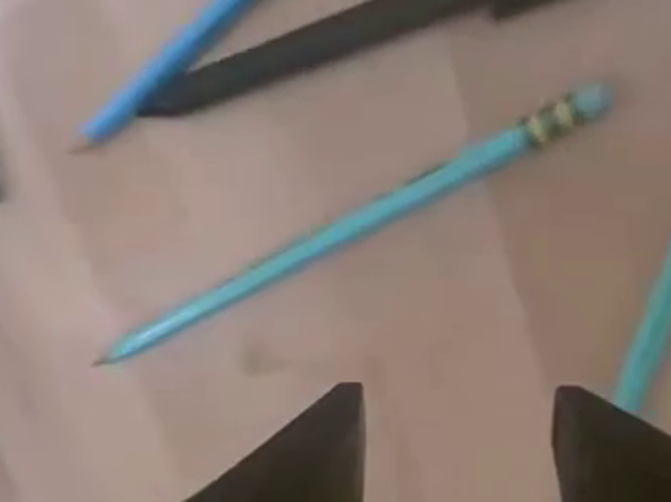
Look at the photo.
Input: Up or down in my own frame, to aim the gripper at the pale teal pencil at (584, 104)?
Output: Go up.
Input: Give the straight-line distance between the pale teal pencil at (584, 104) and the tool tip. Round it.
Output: 3 in away.
